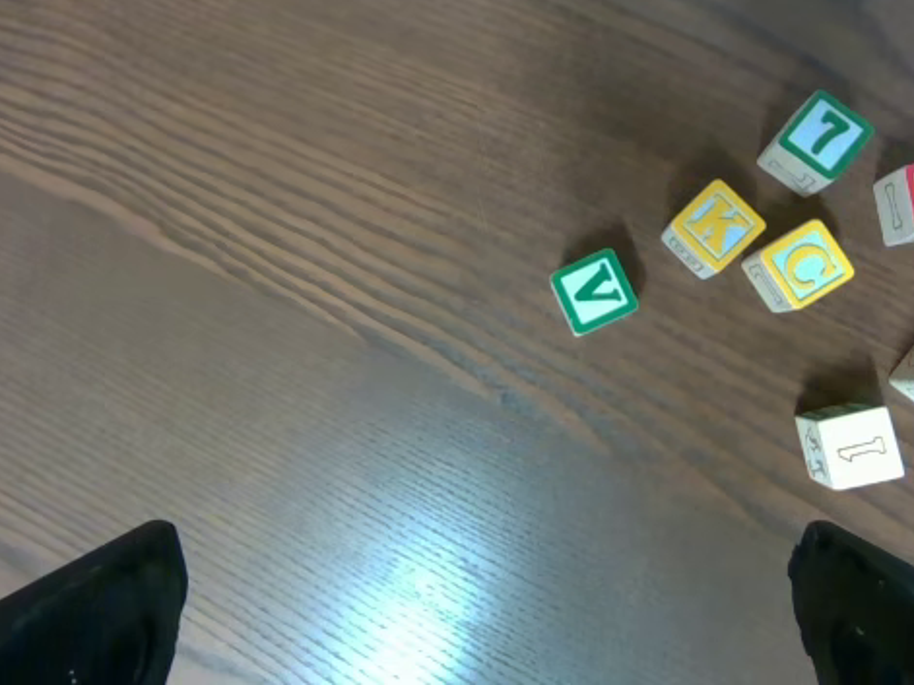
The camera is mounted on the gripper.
Q: Which of these is nearer to the robot's fingertips: the green-lettered cube located at (590,286) or the pale block located at (850,445)?
A: The green-lettered cube
